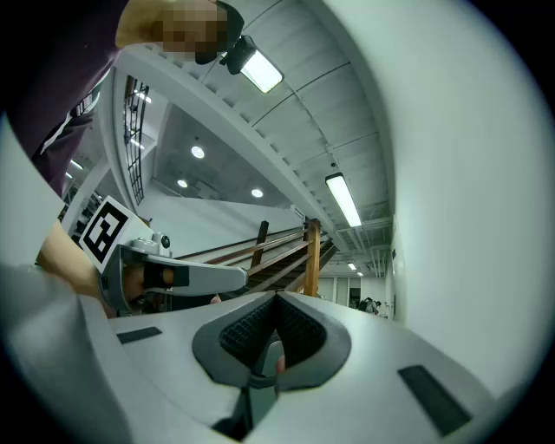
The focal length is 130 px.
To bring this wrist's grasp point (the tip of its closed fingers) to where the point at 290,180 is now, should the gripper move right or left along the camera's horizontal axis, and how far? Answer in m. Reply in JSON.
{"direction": "right", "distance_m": 0.176}

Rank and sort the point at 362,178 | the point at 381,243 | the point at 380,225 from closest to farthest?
the point at 362,178, the point at 380,225, the point at 381,243

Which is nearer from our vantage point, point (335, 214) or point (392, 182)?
point (392, 182)

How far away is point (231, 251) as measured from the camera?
8.502 feet

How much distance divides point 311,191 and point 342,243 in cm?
186.9

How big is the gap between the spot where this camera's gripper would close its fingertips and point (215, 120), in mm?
1555

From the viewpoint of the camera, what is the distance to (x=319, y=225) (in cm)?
237.4

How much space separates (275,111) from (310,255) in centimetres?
198.9

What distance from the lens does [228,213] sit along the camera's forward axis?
2733 millimetres

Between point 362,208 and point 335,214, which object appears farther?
point 335,214

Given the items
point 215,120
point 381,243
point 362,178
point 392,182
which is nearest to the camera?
point 215,120

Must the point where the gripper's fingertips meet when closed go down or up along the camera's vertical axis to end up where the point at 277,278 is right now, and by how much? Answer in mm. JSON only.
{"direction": "down", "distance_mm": 559}

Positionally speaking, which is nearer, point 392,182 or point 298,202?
point 392,182

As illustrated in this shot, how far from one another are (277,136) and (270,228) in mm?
2536

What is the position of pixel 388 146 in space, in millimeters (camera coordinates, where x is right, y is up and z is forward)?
(1076, 745, 928)

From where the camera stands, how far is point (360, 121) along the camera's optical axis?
39.33 inches

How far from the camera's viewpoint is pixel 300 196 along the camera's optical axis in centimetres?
188.2

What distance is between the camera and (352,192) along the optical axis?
6.229 ft

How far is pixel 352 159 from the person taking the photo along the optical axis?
1.41 m

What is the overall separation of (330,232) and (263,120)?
2.44m

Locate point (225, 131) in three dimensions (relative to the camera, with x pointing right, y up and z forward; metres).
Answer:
(-0.543, 0.961, 1.138)

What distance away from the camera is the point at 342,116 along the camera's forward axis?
1008 mm

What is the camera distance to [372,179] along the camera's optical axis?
1.58 metres

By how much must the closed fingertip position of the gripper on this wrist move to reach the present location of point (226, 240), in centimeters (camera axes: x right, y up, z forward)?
(-103.2, -30.0, 246.2)

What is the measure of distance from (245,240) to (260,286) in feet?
5.84

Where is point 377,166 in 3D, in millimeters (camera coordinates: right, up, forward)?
(1320, 757, 1382)

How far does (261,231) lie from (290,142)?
2265 mm
